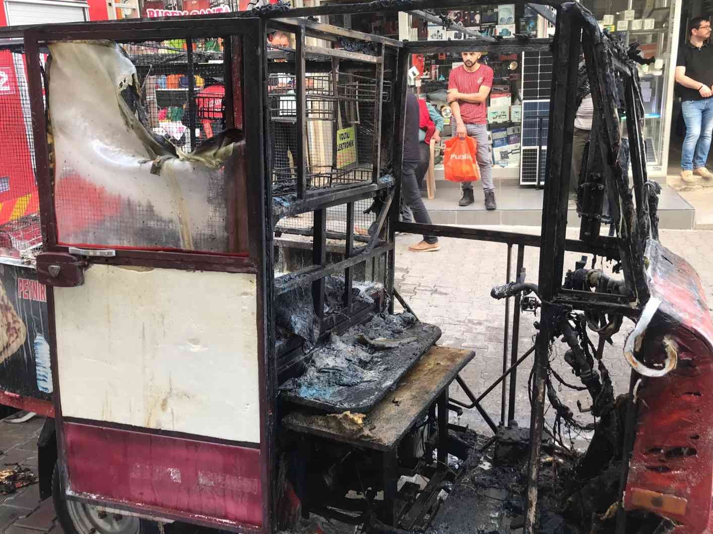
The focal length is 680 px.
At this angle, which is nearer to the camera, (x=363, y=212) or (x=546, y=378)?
(x=546, y=378)

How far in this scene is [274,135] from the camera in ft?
11.6

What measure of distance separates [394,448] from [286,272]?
1486 millimetres

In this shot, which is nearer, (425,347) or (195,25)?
(195,25)

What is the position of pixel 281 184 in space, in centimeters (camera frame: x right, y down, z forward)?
(-37, -40, 329)

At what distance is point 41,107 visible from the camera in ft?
8.54

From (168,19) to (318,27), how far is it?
69 centimetres

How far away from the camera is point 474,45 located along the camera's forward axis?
10.8ft

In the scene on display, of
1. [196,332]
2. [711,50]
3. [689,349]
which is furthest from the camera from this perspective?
[711,50]

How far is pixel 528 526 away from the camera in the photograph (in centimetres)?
260

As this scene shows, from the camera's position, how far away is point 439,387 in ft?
10.4

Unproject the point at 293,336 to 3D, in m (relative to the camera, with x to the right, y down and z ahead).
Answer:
(-0.29, 0.32, 3.08)

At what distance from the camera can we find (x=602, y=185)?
277 cm

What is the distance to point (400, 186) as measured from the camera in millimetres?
3855

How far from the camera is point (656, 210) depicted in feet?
10.3

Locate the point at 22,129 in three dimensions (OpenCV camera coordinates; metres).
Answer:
(-1.50, -0.62, 3.04)

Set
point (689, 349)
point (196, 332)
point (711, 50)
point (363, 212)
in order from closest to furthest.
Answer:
point (689, 349) → point (196, 332) → point (363, 212) → point (711, 50)

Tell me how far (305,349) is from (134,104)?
1310mm

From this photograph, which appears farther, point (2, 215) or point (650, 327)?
point (2, 215)

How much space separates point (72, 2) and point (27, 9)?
53 cm

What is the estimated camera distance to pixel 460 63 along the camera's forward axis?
9823 millimetres

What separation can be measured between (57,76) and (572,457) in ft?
9.36

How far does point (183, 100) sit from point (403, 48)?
121cm
